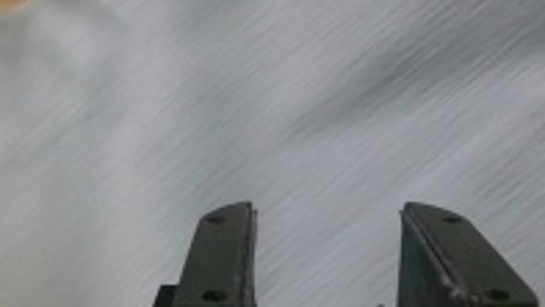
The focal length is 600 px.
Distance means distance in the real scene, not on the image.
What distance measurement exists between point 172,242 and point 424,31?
0.125 m

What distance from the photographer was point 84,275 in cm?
20.6

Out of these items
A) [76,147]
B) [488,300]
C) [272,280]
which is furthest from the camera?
[76,147]

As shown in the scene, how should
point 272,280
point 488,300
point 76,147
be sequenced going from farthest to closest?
1. point 76,147
2. point 272,280
3. point 488,300

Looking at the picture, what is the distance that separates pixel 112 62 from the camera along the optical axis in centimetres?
28.2

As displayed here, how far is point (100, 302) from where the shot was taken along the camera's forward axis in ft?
0.645

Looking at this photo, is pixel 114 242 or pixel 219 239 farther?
pixel 114 242

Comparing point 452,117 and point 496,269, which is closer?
point 496,269

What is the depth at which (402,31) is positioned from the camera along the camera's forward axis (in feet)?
0.789

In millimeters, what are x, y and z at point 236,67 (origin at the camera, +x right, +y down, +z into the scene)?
(-15, -35, 254)

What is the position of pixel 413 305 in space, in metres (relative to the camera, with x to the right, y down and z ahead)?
(0.023, 0.024, 0.094)

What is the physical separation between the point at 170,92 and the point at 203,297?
191 mm

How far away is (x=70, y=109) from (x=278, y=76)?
0.311 feet

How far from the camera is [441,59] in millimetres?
225

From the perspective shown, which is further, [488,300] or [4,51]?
[4,51]

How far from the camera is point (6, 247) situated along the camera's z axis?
8.78 inches

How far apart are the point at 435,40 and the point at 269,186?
3.42 inches

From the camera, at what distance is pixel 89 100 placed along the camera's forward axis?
268mm

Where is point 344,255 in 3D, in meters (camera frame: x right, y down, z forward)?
(0.022, 0.031, 0.179)

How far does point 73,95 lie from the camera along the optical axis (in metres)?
0.273

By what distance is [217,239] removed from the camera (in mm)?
93

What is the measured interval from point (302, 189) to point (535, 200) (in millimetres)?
72
